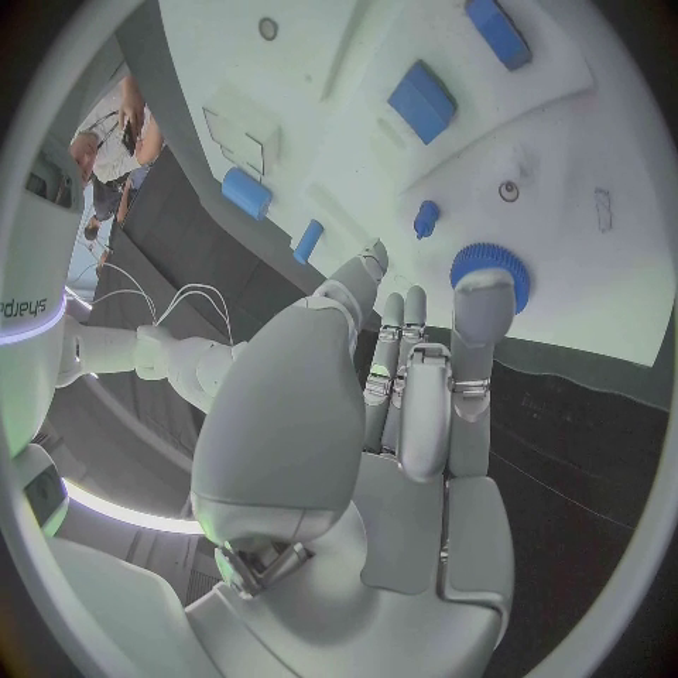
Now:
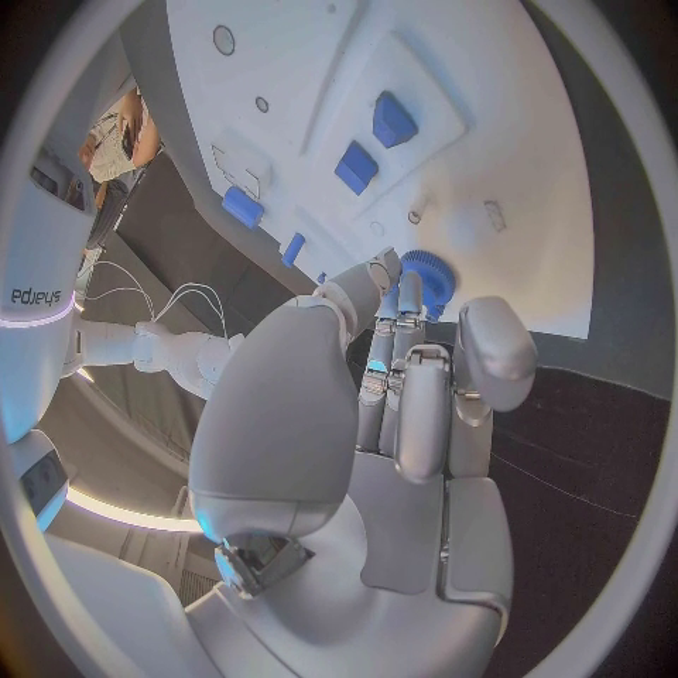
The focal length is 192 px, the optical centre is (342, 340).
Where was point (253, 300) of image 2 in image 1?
[263, 300]
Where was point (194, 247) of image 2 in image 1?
[201, 247]
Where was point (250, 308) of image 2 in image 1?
[260, 309]
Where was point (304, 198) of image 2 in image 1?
[324, 170]
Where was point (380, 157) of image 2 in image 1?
[461, 90]
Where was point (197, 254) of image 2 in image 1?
[204, 254]
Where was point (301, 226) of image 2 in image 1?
[319, 212]
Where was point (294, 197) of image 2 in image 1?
[311, 170]
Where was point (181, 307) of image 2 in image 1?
[188, 308]
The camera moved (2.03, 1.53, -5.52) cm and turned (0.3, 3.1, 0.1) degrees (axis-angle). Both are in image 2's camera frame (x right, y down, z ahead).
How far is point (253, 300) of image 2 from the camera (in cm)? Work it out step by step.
In image 1: (263, 300)
Lens distortion: small
Without the rotation = (263, 300) rotated by (-0.3, -3.1, -0.1) degrees = (251, 300)
Disparity in x = 251 - 253 = -2 px, too small to triangulate
Estimated depth ≈ 119.6 cm
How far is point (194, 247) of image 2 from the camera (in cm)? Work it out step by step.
In image 1: (201, 247)
Lens distortion: too large to triangulate
Estimated depth ≈ 100.1 cm
